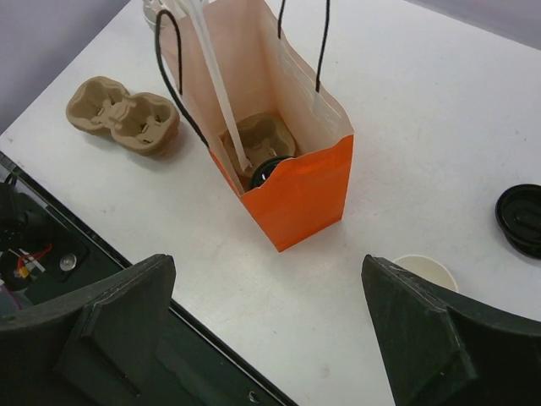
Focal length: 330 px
> Nearer to camera: the surface at 299,202, or the loose black lid at 520,218?
the surface at 299,202
> For the surface at 105,304 and the surface at 476,110, which is farther from the camera?
the surface at 476,110
> What's the distance to the surface at 237,324 from the camera position?
roughly 49.5 cm
> I need the actual distance from the loose black lid at 520,218 to the surface at 92,121, not the on-screen one.
roughly 71.3 cm
